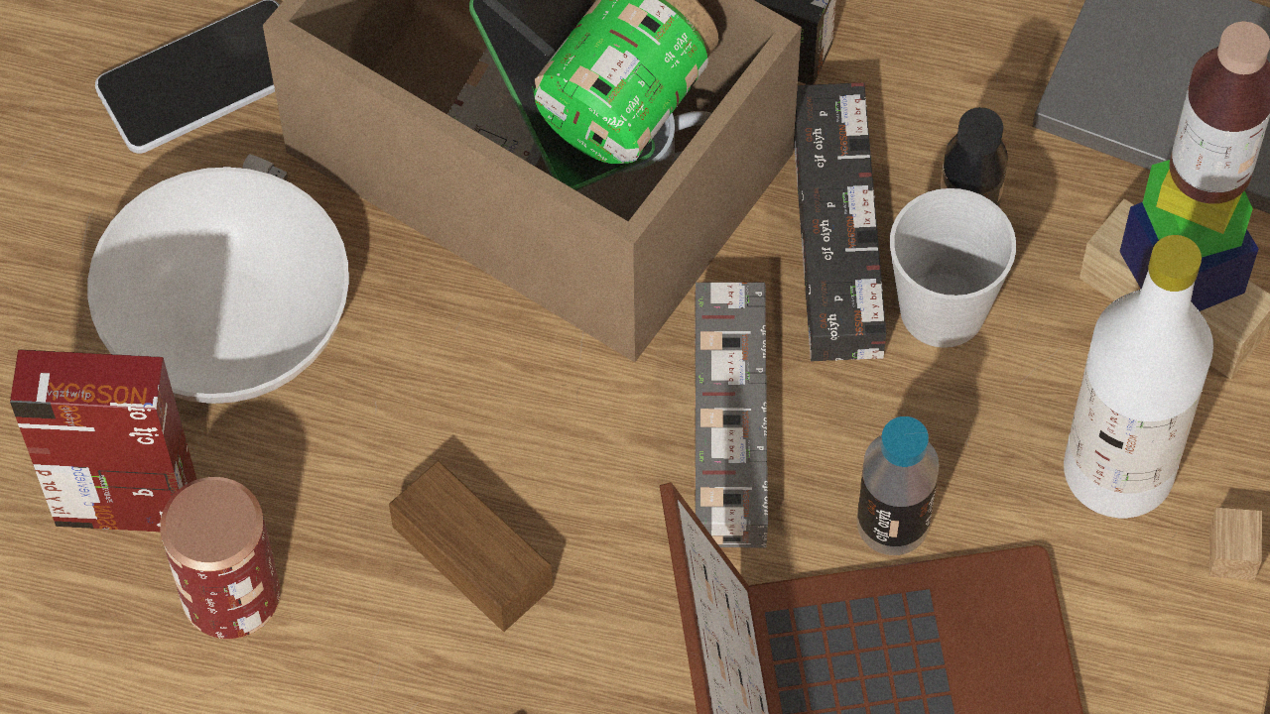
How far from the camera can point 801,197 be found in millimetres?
2493

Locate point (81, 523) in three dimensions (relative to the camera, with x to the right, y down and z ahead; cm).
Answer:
(-37.2, 11.2, 240.8)

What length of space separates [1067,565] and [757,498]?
0.703ft

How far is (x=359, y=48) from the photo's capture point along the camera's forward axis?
8.301ft

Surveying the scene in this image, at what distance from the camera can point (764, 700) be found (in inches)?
91.67

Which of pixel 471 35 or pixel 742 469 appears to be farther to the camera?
pixel 471 35

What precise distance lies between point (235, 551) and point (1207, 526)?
65.5cm

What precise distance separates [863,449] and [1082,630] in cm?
19.5

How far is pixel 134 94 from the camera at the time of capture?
2.560m

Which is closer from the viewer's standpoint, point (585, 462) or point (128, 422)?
point (128, 422)

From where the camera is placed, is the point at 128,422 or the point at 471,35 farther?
the point at 471,35

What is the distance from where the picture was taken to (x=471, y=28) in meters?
2.589

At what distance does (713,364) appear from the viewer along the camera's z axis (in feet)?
7.951

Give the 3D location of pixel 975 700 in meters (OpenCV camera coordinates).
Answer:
(0.223, 0.225, 2.343)

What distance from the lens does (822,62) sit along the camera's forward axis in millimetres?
2569

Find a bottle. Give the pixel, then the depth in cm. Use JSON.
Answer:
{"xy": [897, 488], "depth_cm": 231.5}

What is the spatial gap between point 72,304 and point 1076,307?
699 mm

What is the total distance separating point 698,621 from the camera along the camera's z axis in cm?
218.7
